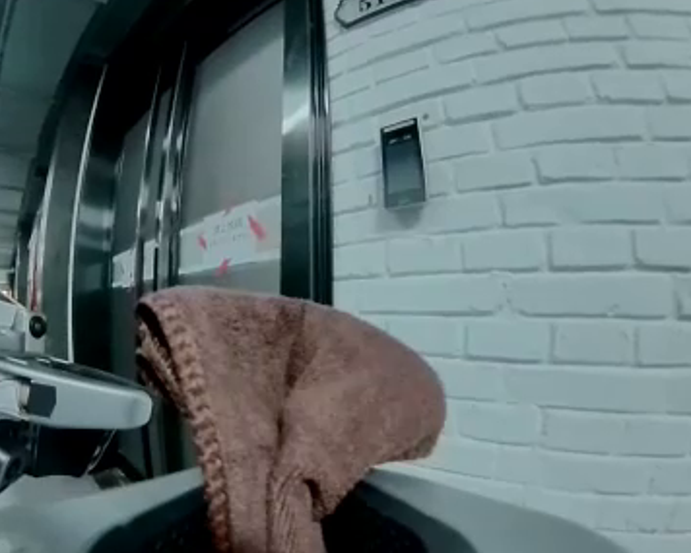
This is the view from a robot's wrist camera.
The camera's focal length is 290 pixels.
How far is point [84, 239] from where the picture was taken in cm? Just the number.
166.2

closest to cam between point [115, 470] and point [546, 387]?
point [546, 387]

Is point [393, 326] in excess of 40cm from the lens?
yes

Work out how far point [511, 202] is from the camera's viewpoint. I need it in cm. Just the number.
42.9

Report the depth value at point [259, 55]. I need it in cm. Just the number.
106.2

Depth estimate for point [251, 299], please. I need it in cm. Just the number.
10.0

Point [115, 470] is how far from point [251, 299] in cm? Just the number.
255.1

